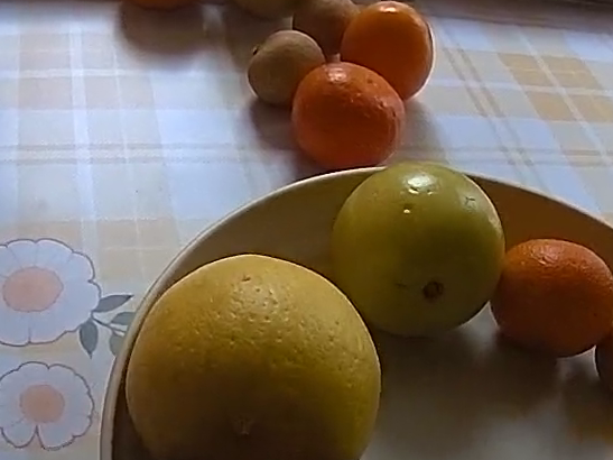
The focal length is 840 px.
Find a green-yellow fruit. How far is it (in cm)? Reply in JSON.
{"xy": [417, 237], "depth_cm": 20.8}
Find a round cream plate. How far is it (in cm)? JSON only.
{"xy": [485, 429], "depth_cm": 22.2}
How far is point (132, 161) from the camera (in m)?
0.274
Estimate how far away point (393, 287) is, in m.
0.212
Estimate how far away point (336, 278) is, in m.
0.225
